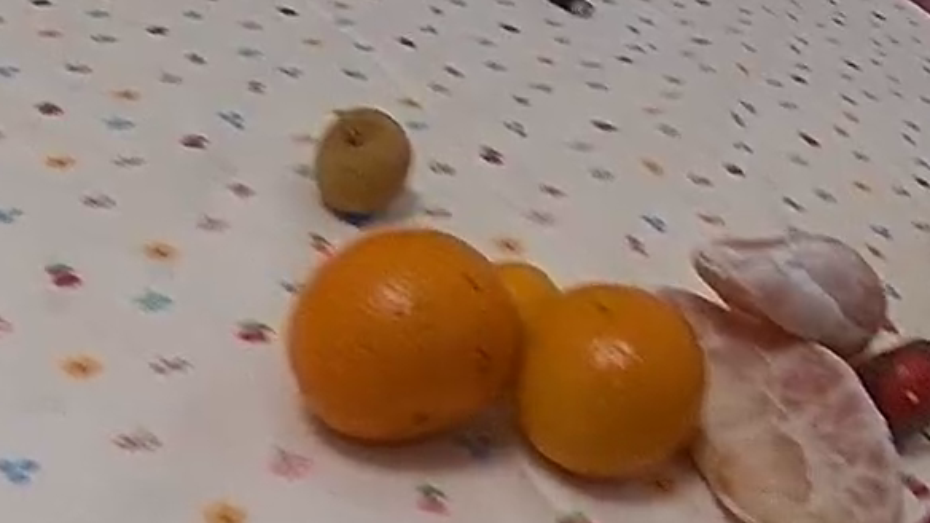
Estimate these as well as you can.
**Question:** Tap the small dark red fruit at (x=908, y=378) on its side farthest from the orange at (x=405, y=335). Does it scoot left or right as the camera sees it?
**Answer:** left

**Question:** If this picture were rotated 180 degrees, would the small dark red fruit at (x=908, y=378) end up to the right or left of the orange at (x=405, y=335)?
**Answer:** left

